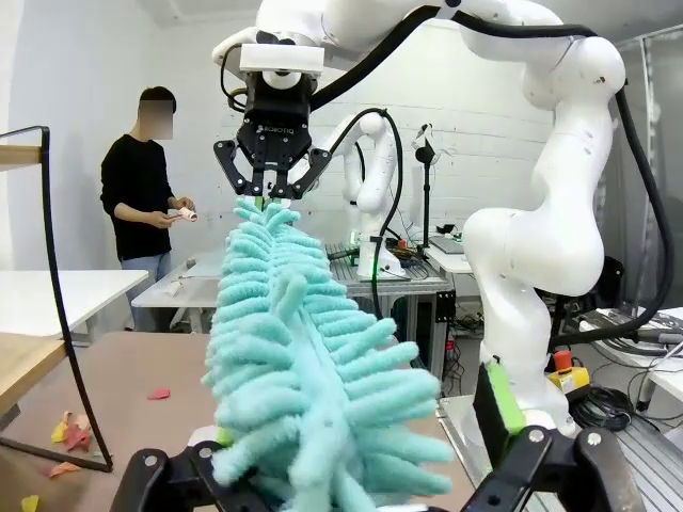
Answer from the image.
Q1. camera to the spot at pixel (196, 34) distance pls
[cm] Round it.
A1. Depth: 269 cm.

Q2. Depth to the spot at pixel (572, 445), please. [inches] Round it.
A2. Roughly 4 in.

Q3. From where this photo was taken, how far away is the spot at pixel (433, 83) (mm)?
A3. About 3048 mm from the camera.

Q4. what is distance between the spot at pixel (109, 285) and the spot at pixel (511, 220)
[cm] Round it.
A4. My estimate is 115 cm.

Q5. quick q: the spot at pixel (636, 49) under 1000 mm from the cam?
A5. No.

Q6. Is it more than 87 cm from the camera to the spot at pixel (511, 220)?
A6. No.

